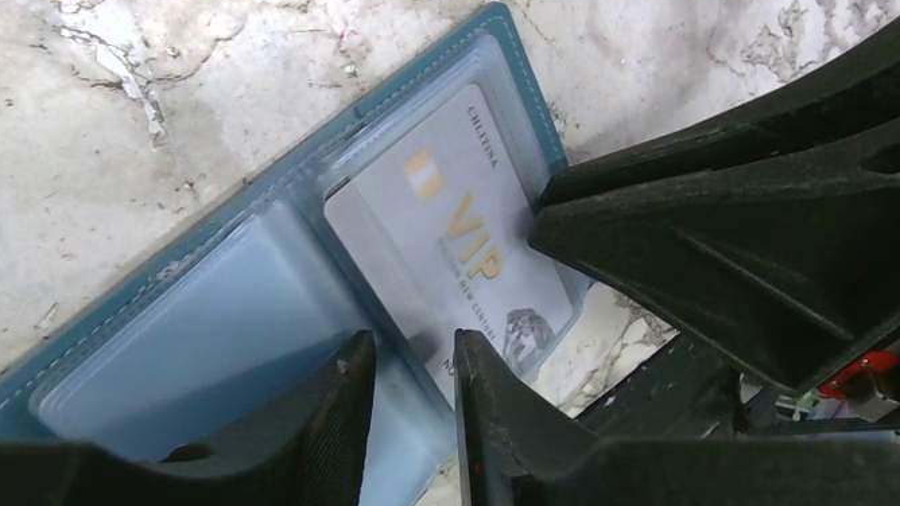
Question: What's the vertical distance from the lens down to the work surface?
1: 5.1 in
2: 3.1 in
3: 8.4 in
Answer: 1

